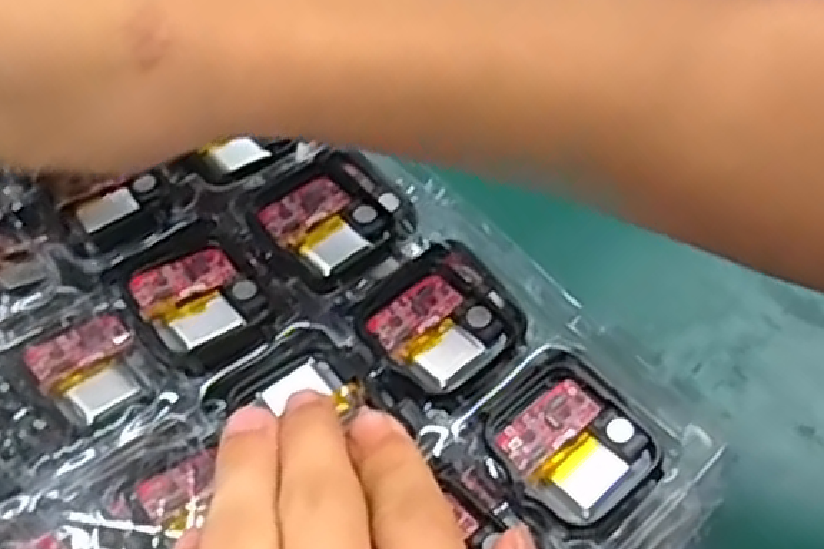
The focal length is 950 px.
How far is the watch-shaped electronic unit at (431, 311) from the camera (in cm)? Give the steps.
Edge pixels: (378, 375), (499, 283)
Actual span ≈ 4.7 cm
Span in pixels = √((499 - 378)² + (375 - 283)²) = 152 px
Distance = focal length × actual span / span in pixels = 950 × 4.7 / 152 = 29.4 cm
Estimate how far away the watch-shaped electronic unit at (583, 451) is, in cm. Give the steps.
Edge pixels: (510, 385), (622, 504)
Actual span ≈ 4.6 cm
Span in pixels = √((622 - 510)² + (504 - 385)²) = 163 px
Distance = focal length × actual span / span in pixels = 950 × 4.6 / 163 = 26.8 cm
